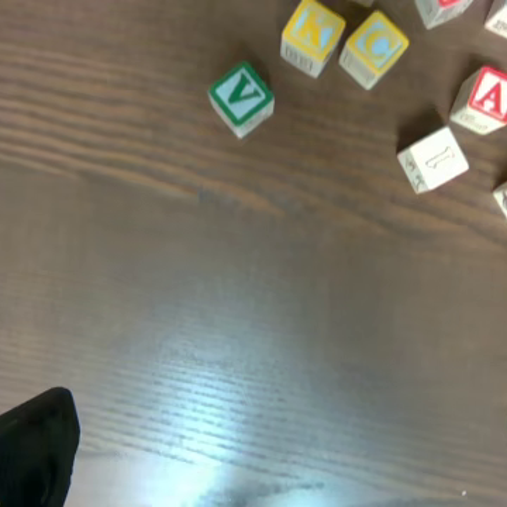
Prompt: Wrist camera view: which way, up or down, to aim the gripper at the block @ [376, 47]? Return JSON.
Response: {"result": "up"}

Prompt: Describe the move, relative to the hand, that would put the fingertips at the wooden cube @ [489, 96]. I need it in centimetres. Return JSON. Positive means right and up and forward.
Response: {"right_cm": 12.5, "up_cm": 3.5, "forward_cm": 23.1}

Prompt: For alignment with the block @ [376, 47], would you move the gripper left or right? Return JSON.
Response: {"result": "right"}

